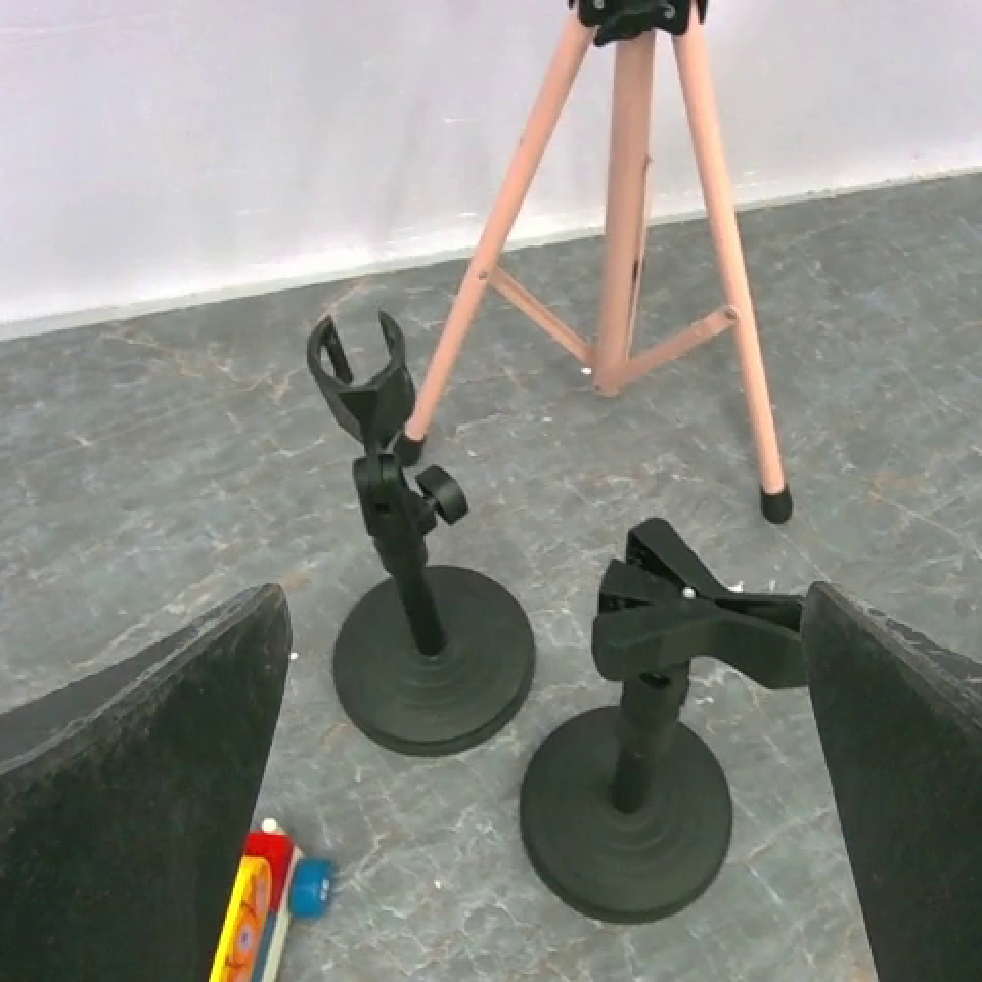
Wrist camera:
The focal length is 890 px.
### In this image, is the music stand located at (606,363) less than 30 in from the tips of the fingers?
Yes

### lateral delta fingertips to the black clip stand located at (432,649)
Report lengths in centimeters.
Looks like 6.6 cm to the left.

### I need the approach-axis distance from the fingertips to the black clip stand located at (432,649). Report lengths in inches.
6.4 in in the pointing direction.

